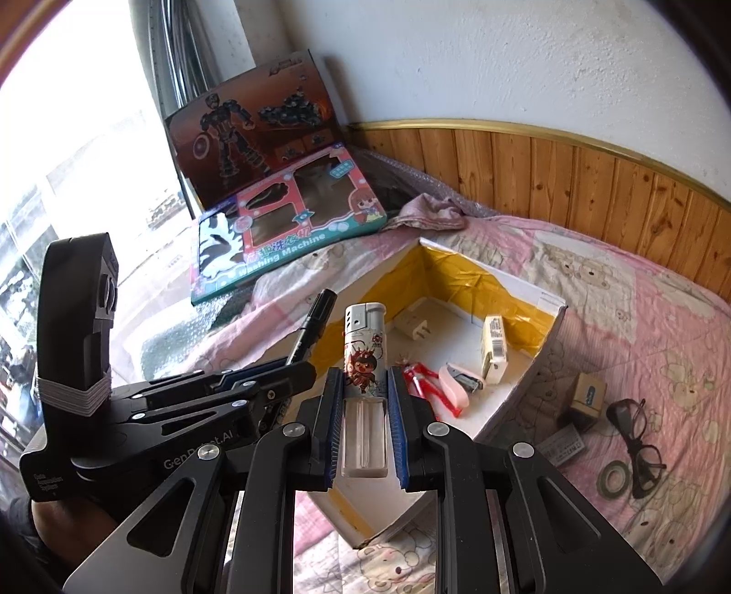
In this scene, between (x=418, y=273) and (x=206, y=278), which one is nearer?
(x=418, y=273)

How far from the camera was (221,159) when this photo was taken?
0.631 meters

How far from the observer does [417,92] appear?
513mm

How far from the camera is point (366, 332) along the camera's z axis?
12.9 centimetres

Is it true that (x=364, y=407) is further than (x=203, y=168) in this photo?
No

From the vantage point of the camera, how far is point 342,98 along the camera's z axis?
649 mm

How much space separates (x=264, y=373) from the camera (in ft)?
0.494

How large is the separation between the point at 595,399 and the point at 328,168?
70.8 cm

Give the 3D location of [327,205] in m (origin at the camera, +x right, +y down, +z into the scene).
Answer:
(-0.077, -0.220, 0.610)

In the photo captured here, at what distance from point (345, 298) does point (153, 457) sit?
0.981ft

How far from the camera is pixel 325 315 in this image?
0.193m

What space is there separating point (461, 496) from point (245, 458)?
0.059 metres

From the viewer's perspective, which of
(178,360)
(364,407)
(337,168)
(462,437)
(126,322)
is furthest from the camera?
(126,322)

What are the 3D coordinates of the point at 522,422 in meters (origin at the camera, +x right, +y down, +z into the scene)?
(0.197, 0.146, 0.281)

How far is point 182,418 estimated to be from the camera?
0.300 feet

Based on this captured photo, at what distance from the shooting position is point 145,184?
3142 millimetres

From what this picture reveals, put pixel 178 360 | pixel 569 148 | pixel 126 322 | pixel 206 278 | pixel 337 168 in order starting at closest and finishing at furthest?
pixel 569 148
pixel 178 360
pixel 206 278
pixel 337 168
pixel 126 322

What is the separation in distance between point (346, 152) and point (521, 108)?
0.437 meters

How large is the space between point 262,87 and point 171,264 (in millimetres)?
3475

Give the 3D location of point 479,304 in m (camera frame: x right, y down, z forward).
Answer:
(0.165, 0.002, 0.374)

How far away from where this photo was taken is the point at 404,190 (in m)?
0.704

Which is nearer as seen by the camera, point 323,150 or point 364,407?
point 364,407

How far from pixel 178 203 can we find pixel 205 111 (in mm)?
5207
